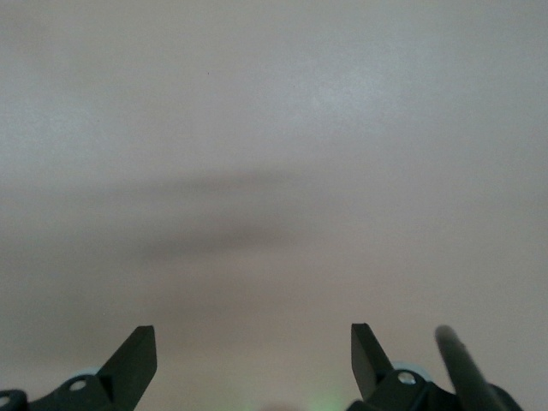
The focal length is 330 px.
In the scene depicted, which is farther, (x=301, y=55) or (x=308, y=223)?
(x=308, y=223)

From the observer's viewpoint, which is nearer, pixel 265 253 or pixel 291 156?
pixel 291 156

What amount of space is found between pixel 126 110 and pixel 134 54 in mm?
91

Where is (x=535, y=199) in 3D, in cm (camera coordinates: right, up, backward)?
(43.9, 1.3, -55.5)

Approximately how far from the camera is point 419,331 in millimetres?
618

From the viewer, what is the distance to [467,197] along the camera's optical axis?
559mm

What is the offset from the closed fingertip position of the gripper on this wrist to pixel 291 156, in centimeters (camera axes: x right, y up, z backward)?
(3.7, 14.5, -39.4)

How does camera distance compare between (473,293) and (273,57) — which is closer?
(273,57)

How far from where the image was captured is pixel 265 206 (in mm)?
578

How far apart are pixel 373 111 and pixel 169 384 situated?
64.7cm

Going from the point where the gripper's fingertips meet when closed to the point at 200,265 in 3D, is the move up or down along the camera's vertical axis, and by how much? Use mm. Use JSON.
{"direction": "down", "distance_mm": 47}

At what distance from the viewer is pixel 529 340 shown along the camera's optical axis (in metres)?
0.612

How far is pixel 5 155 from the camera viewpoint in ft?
1.896

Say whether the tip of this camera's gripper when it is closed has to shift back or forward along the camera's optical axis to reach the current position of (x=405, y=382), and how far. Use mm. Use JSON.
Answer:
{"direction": "back", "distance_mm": 64}

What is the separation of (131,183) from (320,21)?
41.2 centimetres

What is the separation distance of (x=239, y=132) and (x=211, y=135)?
1.84 inches

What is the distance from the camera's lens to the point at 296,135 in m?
0.550

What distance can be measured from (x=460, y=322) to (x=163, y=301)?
21.94 inches

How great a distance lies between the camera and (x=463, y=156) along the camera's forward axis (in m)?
0.544

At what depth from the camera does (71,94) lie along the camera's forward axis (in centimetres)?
55.1

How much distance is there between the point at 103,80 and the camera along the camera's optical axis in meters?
0.544

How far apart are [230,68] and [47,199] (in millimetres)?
403

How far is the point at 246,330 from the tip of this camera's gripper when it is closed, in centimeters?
50.3

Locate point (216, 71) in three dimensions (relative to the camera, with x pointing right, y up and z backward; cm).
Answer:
(-9.7, 21.9, -53.4)

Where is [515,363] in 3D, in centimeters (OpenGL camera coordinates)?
(45.4, -29.8, -62.4)
